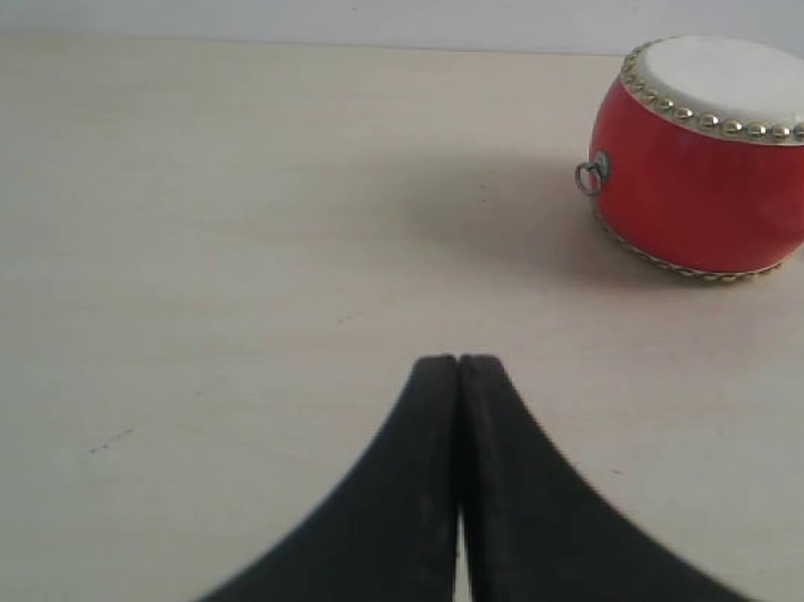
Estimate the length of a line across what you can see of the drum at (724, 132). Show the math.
Real size ≈ 14.2 cm
Opposite edges: (672, 269), (759, 45)
Size in the image = √((759 - 672)² + (269 - 45)²) = 240 px
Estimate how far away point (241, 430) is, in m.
0.317
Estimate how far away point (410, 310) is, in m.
0.383
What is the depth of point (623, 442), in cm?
32.4
